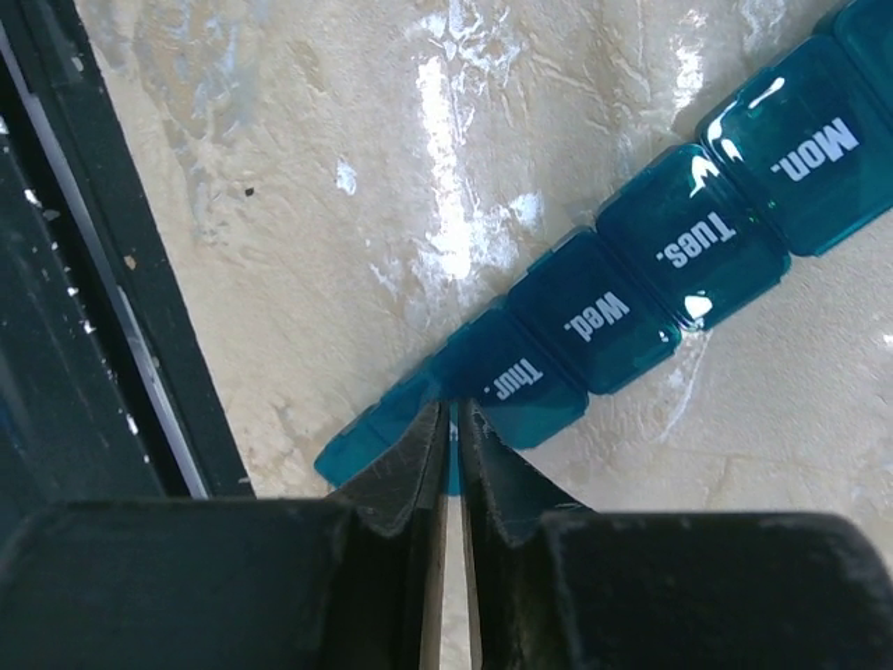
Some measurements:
Question: Sideways adjustment for the teal pill-organizer strip at pixel (791, 154)? A rough figure will do.
Answer: Right: 71mm

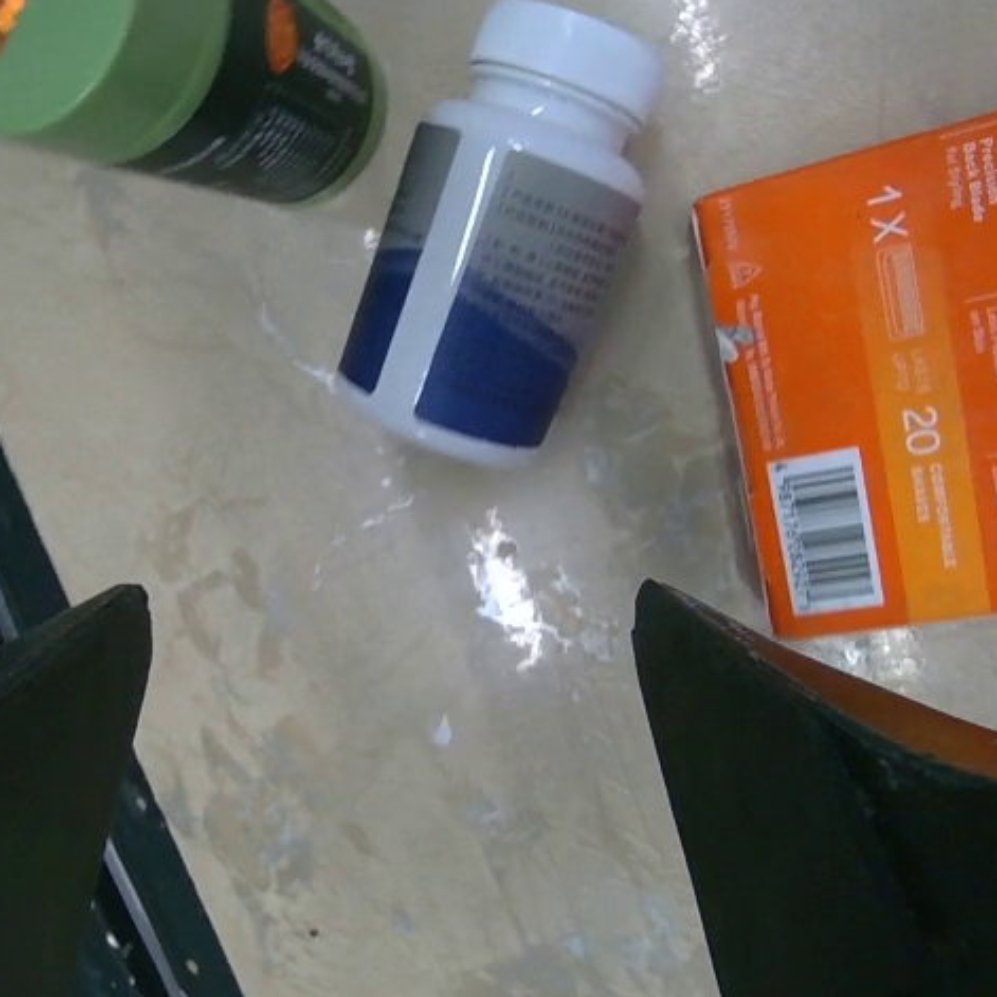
Question: Sideways adjustment for the orange box at pixel (881, 278)? A rough figure will do.
Answer: Right: 97mm

